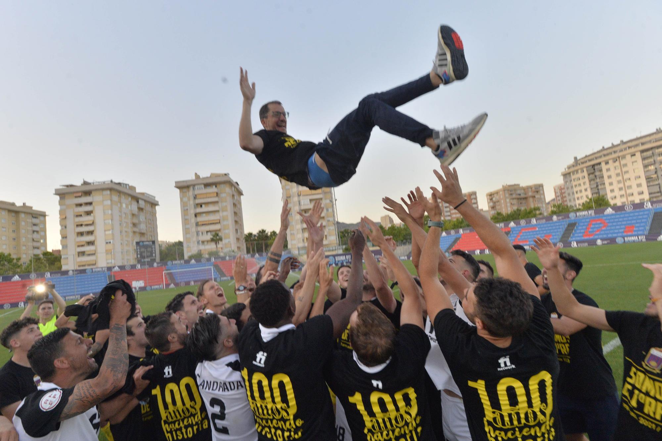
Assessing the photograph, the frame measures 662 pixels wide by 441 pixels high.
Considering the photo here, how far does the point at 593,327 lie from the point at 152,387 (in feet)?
11.6

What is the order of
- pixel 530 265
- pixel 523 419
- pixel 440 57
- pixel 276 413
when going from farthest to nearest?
pixel 530 265, pixel 440 57, pixel 276 413, pixel 523 419

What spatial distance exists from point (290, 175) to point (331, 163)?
720mm

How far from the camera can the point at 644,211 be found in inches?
1043

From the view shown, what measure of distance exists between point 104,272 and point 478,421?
115 feet

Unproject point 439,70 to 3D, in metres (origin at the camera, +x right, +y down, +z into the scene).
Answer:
(0.90, -1.25, 2.96)

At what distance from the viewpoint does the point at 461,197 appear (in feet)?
7.97

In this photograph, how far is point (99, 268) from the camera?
30.7 metres

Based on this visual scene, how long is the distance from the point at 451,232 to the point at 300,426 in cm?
3389

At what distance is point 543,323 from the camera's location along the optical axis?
6.94 feet

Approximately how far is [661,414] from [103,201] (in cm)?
7706

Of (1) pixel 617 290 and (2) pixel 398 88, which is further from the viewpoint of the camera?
(1) pixel 617 290

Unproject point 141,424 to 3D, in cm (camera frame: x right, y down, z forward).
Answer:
(-163, 176, 307)

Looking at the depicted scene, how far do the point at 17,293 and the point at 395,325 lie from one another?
3215 cm

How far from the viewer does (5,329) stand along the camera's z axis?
3.72 m

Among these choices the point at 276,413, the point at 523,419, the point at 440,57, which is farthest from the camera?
the point at 440,57

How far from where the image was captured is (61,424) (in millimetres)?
2338

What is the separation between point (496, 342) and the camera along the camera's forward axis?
2.00 meters

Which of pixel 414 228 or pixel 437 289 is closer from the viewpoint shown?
pixel 437 289

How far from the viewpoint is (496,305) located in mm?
1894

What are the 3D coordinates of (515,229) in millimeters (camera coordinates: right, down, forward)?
(16122, 752, 31172)

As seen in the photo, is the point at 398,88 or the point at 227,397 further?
the point at 398,88

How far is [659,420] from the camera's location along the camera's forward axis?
6.64ft
